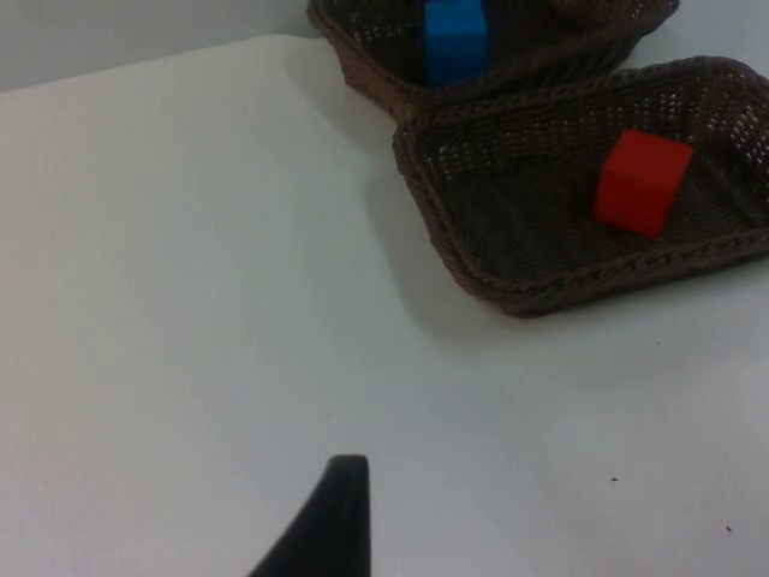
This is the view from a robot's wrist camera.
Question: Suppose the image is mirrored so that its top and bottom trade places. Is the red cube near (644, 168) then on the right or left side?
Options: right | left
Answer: right

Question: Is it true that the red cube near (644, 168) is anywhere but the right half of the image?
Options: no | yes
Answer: no

